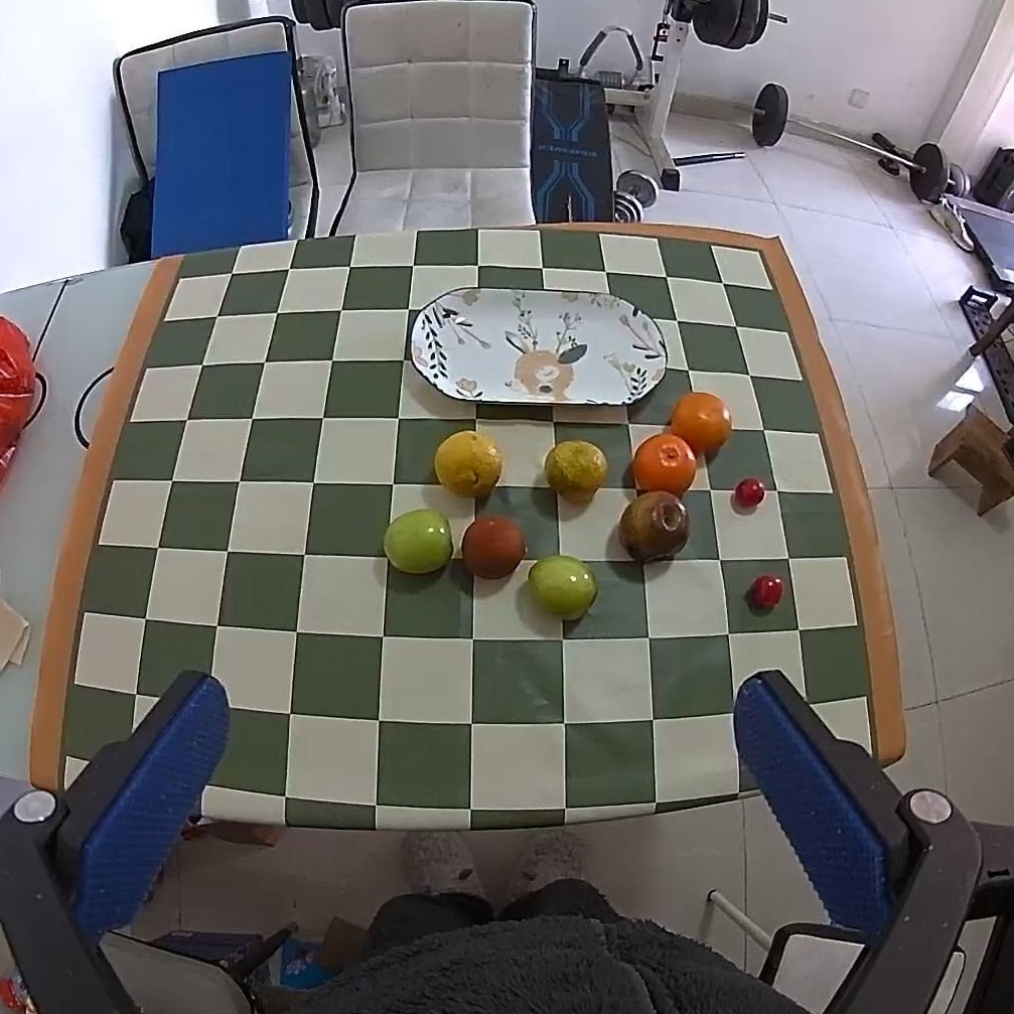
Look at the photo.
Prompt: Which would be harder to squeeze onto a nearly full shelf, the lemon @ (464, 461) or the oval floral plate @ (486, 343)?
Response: The oval floral plate.

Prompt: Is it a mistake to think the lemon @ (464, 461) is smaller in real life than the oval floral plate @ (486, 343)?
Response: No.

